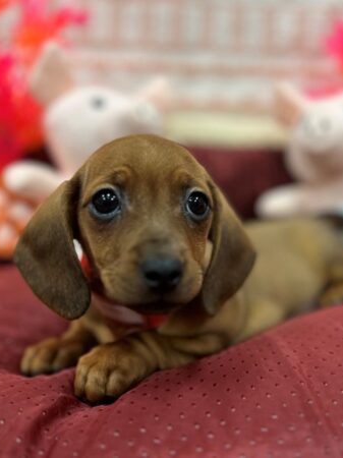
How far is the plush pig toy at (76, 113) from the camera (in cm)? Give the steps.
Edges: (62, 49), (17, 196)
Actual size: about 11.3 cm
Apparent size = sqrt((62 - 17)^2 + (196 - 49)^2) = 154 px
Focal length: about 510 px
Distance from the camera = focal length * actual size / apparent size = 510 * 11.3 / 154 = 37.4 cm
